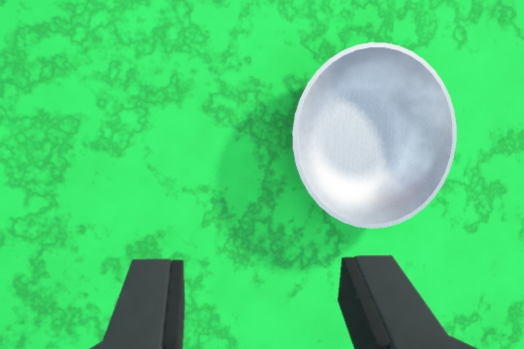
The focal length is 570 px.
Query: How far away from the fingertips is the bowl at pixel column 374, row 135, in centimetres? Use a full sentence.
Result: Measured at the fingertips, my distance to the bowl at pixel column 374, row 135 is 32.1 centimetres.
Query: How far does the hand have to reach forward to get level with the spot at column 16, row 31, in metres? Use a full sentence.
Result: Counting only the direction the gripper points, the spot at column 16, row 31 is ahead of the jaw tips by 0.256 metres.
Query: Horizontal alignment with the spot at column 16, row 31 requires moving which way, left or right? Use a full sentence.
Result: To bring the tool in line with the spot at column 16, row 31, nudge it left.
